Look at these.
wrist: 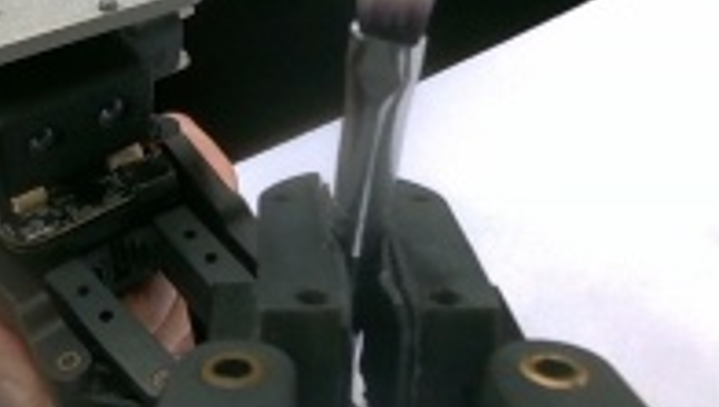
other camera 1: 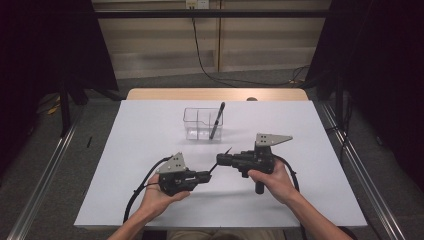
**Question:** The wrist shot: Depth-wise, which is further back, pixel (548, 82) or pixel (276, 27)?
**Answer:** The farther one is pixel (276, 27).

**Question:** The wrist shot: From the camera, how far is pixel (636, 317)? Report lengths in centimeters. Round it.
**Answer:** It's roughly 29 centimeters from the lens.

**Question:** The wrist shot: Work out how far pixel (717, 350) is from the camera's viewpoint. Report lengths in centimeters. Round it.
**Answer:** It's 26 centimeters away.

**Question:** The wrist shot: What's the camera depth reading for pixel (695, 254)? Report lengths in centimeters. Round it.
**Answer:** 30 centimeters, roughly.

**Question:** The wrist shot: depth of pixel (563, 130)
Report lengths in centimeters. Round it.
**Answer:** It's roughly 41 centimeters from the lens.

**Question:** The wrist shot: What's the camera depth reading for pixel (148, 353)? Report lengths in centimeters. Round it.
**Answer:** Close to 17 centimeters.

